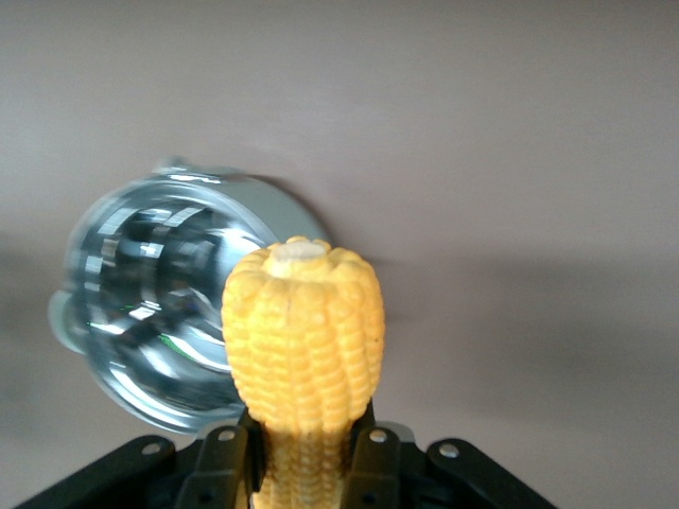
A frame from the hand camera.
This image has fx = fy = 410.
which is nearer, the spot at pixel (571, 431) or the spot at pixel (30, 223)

The spot at pixel (571, 431)

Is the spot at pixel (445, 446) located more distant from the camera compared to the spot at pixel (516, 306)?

No

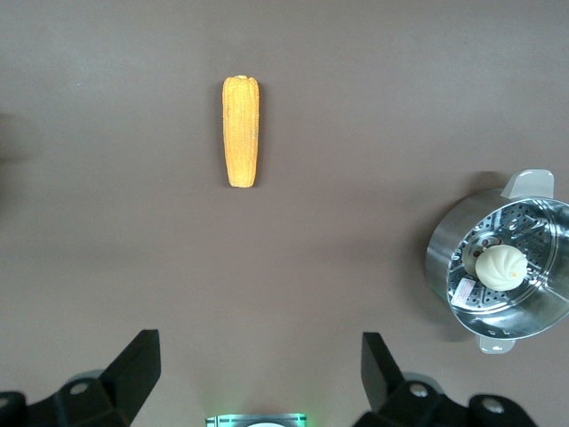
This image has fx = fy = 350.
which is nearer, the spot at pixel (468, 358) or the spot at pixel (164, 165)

The spot at pixel (164, 165)

